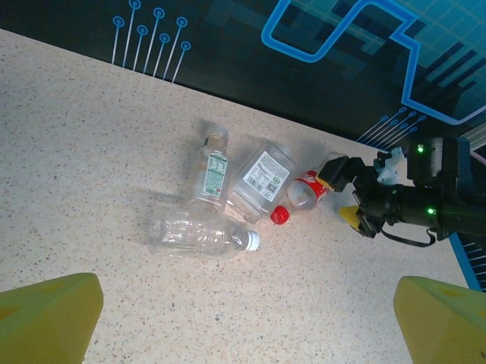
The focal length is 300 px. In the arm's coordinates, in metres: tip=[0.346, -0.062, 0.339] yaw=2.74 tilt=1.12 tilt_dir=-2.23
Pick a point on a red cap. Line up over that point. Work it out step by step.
Red cap: pixel (280, 215)
Spot straight below the gripper: (115, 349)
Error right in the picture ~ 0.206 m
Error up in the picture ~ 0.201 m
Picture right, in the arm's axes = (cos(yaw), sin(yaw)) = (cos(2.74), sin(2.74)) = (-0.920, 0.391)
Picture up, in the arm's axes = (-sin(yaw), cos(yaw)) = (-0.391, -0.920)
Move = error right * picture right + error up * picture up = 0.206 * (-0.920, 0.391) + 0.201 * (-0.391, -0.920) = (-0.268, -0.104) m
Target = tip + move = (0.346, -0.062) + (-0.268, -0.104) = (0.078, -0.166) m
Length of the move = sqrt((-0.268)**2 + (-0.104)**2) = 0.287 m
Lined up before the move (within 0.02 m)? 0.287 >= 0.02, so no
